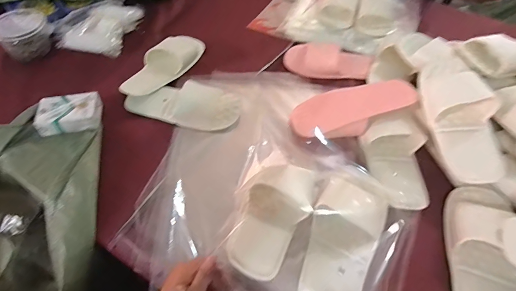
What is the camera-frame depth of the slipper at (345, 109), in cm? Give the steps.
Edges: (289, 122), (417, 101)
Physical span across the line of sight ~ 25.5 cm
Span in the image = sqrt((417 - 289)**2 + (122 - 101)**2) = 130 px
Focal length ~ 320 px
Depth = focal length * physical span / span in the image = 320 * 25.5 / 130 = 62.8 cm
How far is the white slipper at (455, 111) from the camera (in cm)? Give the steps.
Edges: (452, 54), (462, 184)
Physical span across the line of sight ~ 23.3 cm
Span in the image = sqrt((462 - 452)**2 + (184 - 54)**2) = 130 px
Depth = focal length * physical span / span in the image = 320 * 23.3 / 130 = 57.4 cm
